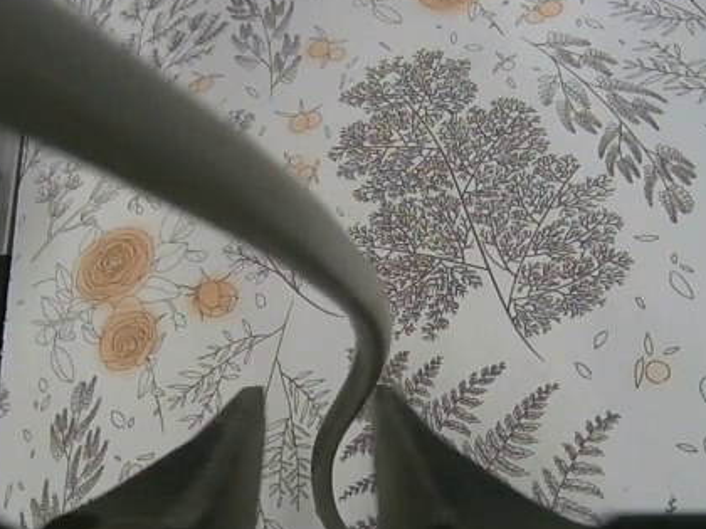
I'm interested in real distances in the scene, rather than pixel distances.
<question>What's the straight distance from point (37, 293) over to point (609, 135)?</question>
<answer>About 24.8 cm, straight-line.</answer>
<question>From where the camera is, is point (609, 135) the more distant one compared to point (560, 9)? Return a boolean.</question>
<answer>false</answer>
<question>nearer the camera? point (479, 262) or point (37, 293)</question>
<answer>The closer one is point (479, 262).</answer>
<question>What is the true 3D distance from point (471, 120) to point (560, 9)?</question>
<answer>7.0 cm</answer>
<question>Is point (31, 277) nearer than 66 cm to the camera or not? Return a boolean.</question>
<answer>true</answer>
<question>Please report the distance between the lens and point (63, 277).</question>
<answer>I'd estimate 29.0 cm.</answer>
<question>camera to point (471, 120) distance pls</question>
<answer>Close to 28.0 cm.</answer>
